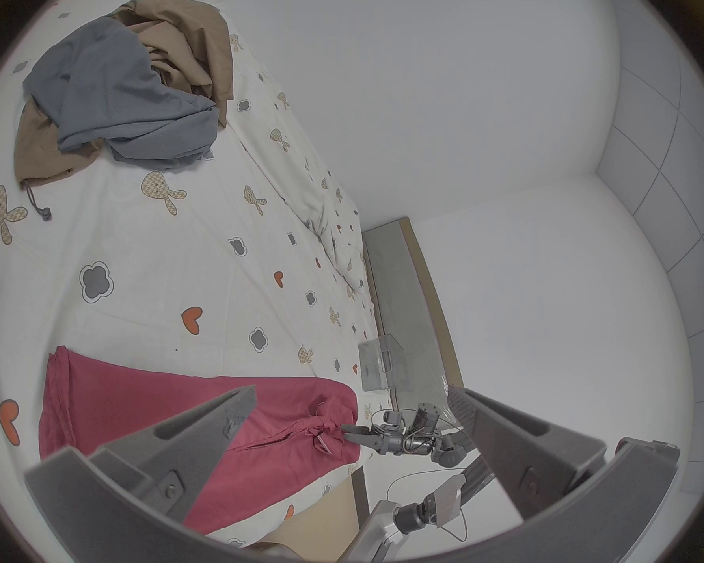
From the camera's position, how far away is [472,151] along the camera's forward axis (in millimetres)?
1100

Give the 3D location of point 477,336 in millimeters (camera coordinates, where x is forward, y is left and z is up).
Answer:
(1170, -815, -348)

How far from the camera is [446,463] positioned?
0.316m

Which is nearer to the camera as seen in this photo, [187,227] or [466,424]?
[466,424]

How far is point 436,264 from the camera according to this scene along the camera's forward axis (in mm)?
1493

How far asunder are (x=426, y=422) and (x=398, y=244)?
130.2 cm

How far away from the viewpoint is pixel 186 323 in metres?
0.240

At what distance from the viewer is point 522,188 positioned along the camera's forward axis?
1394 mm

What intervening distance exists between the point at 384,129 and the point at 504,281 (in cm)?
125.1

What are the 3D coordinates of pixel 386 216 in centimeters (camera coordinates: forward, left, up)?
(160.5, -28.1, 52.2)

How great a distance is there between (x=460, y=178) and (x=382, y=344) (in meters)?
1.305

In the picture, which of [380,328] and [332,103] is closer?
[332,103]

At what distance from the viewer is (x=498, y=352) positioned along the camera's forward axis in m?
1.082

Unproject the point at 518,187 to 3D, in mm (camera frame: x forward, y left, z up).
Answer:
(1383, -1443, 824)

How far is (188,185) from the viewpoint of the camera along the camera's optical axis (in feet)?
0.961

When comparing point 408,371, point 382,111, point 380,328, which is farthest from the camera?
point 380,328

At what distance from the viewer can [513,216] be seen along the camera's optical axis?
139.5 cm

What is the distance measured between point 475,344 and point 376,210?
1176 mm

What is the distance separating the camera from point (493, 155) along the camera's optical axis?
1120 millimetres

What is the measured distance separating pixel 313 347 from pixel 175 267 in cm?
39.5

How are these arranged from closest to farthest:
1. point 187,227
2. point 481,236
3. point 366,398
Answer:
point 187,227, point 366,398, point 481,236

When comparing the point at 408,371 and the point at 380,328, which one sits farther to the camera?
the point at 380,328

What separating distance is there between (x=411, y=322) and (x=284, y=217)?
960 millimetres
